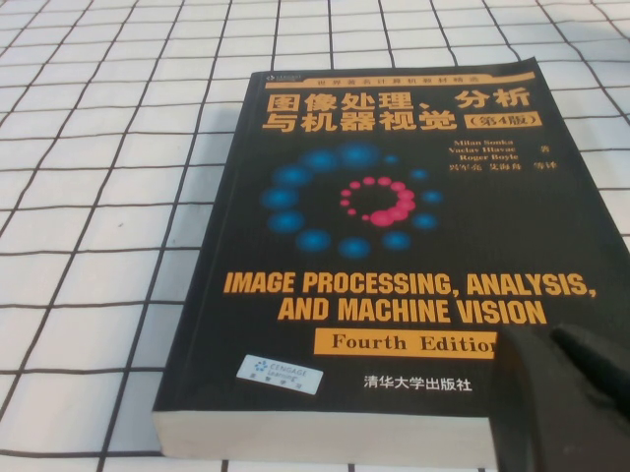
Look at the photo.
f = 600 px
Input: Give me the range from the camera to the spot at pixel (122, 281).
(A) 17.8 cm
(B) 59.4 cm
(C) 32.6 cm
Output: (C) 32.6 cm
Input: What's the depth of the spot at pixel (358, 179) in this frame?
(A) 71.5 cm
(B) 32.2 cm
(C) 48.0 cm
(D) 106.7 cm
Output: (B) 32.2 cm
Input: Quick one: depth of the black book @ (374, 247)?
(A) 28.0 cm
(B) 14.8 cm
Output: (A) 28.0 cm
Input: Tell me how far into the scene the spot at pixel (117, 450) sits, measured from the camera.
(A) 15.8 cm
(B) 25.1 cm
Output: (B) 25.1 cm
Input: 21 cm: is the spot at pixel (435, 119) farther than that from the camera?
(A) Yes
(B) No
Output: (A) Yes
